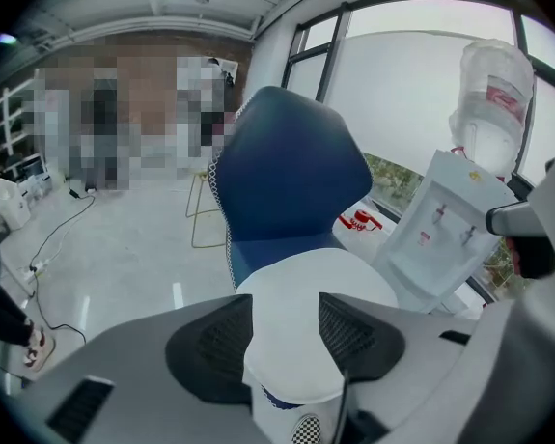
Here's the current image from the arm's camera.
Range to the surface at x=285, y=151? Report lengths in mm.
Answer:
299
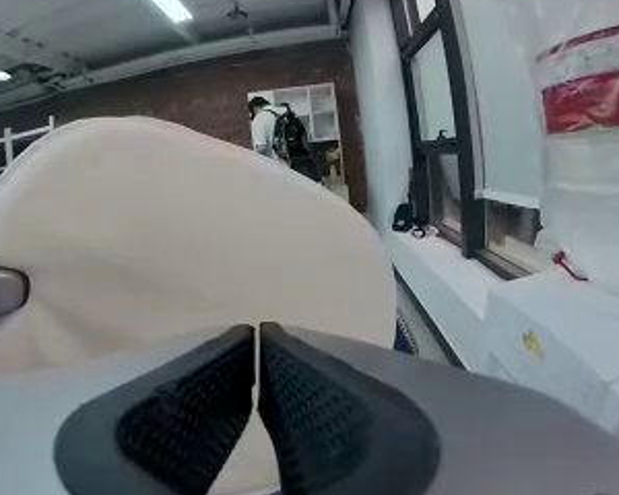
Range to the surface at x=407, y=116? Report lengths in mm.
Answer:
2652
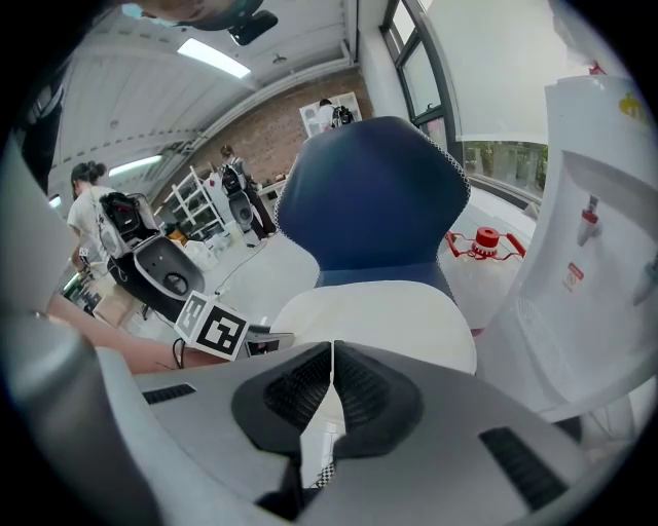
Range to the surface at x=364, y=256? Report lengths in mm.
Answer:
443
